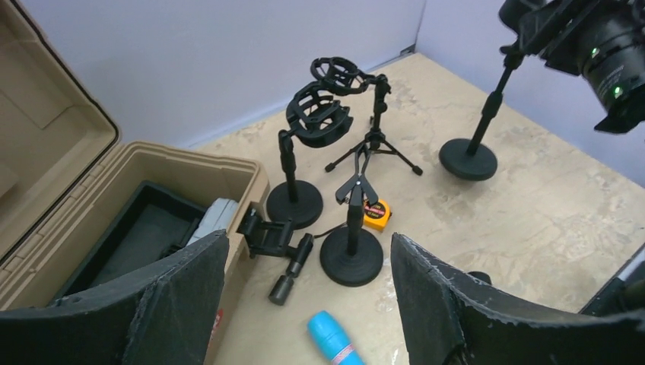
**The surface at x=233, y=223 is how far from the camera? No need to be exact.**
about 16 inches

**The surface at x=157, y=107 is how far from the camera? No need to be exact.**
about 26 inches

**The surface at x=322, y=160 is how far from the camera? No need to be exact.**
about 28 inches

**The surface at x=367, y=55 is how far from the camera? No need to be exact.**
about 36 inches

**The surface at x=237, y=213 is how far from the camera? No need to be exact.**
about 17 inches

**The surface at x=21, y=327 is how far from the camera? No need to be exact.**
about 2 inches

